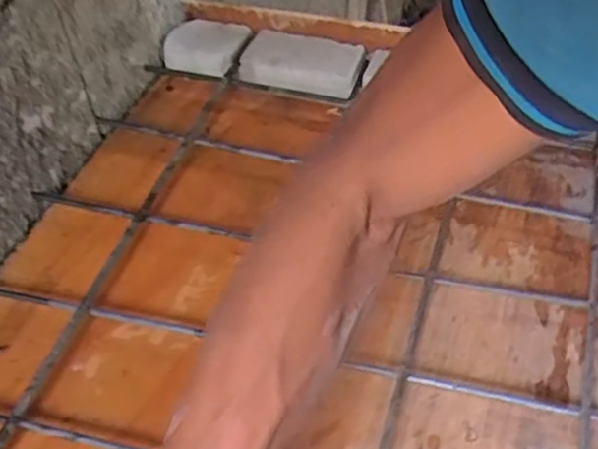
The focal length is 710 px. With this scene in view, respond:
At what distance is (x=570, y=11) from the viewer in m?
0.24

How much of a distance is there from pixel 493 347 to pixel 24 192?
0.49 m

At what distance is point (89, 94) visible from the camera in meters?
0.82

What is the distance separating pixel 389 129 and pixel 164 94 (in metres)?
0.65

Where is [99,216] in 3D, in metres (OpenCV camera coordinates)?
(-0.199, -0.007, 0.751)

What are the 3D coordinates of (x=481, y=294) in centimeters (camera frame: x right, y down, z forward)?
(17.1, 6.6, 64.2)

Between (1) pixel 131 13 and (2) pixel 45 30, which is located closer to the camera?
(2) pixel 45 30

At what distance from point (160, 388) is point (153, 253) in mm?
154

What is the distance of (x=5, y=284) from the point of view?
0.72 meters

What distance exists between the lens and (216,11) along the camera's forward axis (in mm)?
949

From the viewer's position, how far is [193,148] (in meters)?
0.80

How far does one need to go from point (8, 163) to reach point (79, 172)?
9.6cm

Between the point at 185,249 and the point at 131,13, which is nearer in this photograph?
the point at 185,249

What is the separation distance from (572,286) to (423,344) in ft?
0.52

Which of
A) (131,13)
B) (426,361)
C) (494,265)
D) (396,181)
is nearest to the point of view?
(396,181)

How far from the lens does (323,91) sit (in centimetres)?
87.0

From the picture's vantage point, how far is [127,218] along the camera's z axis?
0.75m

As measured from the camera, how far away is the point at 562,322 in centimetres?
62.2

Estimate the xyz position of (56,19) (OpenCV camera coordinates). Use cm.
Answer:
(-23.6, -20.2, 74.4)

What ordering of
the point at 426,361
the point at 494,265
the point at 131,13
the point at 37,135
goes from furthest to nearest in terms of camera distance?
the point at 131,13
the point at 37,135
the point at 494,265
the point at 426,361

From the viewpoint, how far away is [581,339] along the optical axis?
0.61 m

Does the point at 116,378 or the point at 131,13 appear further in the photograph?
the point at 131,13

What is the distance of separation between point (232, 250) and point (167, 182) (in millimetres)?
120
